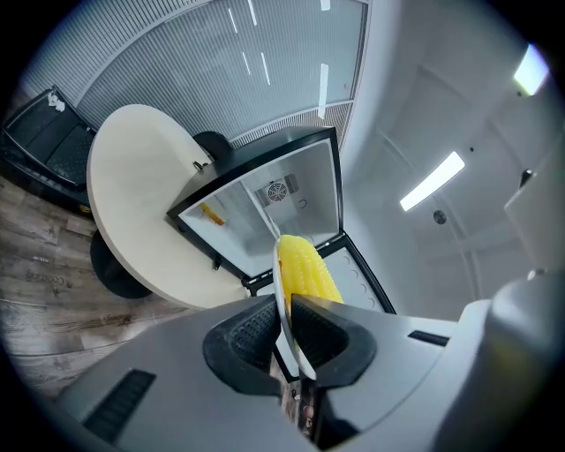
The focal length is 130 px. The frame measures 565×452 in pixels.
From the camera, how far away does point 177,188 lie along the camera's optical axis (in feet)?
1.185

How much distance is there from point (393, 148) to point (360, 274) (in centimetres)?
235.7

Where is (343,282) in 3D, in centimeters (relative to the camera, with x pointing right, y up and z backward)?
(21.1, -19.7, -42.3)

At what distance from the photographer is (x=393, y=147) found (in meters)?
1.579

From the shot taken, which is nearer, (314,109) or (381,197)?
(314,109)

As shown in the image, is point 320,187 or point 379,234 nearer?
point 320,187

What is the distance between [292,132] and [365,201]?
2.936 meters

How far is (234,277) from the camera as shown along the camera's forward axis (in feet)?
1.551

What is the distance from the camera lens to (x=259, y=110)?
0.897 m

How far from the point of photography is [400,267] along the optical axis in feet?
7.110

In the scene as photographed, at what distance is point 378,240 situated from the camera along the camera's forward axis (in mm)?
2447

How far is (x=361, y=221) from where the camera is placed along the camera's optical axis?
263.9cm

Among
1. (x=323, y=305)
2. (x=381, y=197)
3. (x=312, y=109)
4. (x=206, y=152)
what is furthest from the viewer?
(x=381, y=197)

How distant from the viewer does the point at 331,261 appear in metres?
0.464

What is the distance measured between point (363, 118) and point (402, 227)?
80.79 inches

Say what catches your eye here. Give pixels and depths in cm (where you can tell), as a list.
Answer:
- plate (285, 305)
- corn (305, 268): 11.6 cm

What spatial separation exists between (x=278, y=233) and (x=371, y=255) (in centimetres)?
269.4

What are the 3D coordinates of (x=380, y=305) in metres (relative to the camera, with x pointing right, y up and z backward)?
(0.332, -0.271, -0.356)
